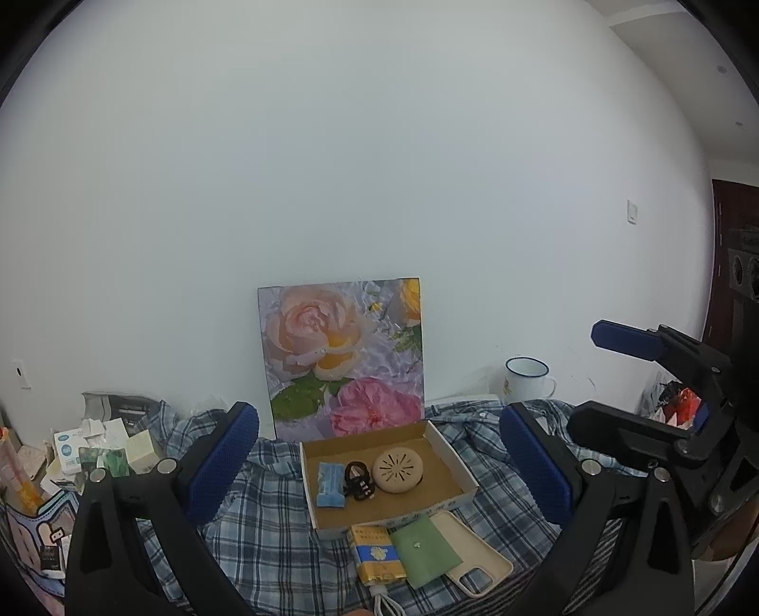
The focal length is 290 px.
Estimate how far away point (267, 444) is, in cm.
44.4
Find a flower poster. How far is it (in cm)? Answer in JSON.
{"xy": [341, 345], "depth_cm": 51.9}
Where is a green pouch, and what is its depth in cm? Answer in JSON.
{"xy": [428, 557], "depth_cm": 26.5}
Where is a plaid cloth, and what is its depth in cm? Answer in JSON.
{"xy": [259, 538], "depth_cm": 29.5}
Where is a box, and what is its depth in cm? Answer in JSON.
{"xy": [446, 486], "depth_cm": 40.4}
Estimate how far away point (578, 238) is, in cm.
68.6
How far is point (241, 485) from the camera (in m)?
0.360
